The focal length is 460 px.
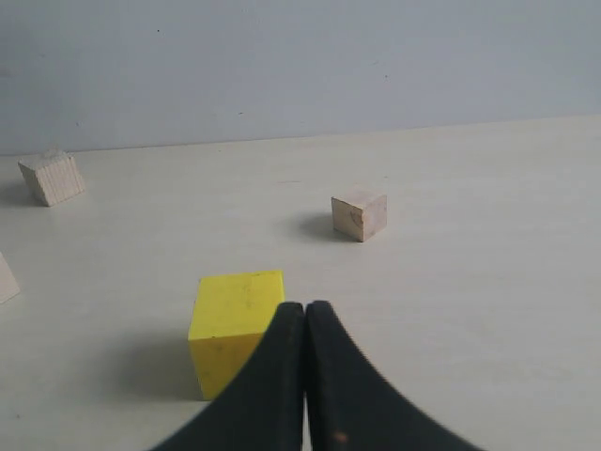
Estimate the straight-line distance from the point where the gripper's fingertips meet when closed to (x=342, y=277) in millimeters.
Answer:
298

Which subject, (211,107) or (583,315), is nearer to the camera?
(583,315)

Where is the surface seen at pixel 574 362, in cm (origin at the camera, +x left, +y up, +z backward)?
(-18.9, -10.6, -32.1)

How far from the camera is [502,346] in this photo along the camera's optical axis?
1.107 feet

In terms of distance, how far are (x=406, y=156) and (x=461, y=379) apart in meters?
0.34

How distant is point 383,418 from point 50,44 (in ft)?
2.35

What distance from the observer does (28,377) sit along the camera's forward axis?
1.154 ft

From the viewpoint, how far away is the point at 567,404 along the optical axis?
0.30 m

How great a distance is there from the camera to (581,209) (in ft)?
1.55

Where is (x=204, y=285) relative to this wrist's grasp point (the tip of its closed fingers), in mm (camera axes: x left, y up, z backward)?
(69, -21, -211)

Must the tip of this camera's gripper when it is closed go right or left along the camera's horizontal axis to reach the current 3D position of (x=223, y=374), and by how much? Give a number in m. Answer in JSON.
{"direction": "left", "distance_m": 0.051}

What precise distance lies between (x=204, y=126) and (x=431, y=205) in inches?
14.29

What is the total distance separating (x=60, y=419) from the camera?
318mm

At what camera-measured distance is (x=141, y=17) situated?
0.61m

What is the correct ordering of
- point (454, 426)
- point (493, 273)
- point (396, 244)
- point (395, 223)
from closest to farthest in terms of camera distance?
point (454, 426)
point (493, 273)
point (396, 244)
point (395, 223)

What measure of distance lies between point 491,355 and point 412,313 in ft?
0.21

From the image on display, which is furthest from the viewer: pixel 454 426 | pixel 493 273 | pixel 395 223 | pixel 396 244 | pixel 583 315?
pixel 395 223

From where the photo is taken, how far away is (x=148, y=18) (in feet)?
2.02

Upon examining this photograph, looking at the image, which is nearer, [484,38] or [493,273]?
[493,273]

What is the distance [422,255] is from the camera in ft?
1.42

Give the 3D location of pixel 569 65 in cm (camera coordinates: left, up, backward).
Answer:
(-36.0, 19.0, -62.2)

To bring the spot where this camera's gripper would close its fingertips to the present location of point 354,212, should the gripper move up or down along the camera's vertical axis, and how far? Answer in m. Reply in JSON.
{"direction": "up", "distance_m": 0.029}

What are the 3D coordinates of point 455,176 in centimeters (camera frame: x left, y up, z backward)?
(-18.6, 3.8, -55.0)

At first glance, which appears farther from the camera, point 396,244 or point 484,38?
point 484,38

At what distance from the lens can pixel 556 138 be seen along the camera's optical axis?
2.007 ft

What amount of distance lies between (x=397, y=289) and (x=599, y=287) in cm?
16.0

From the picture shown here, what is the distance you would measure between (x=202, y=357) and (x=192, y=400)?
46mm
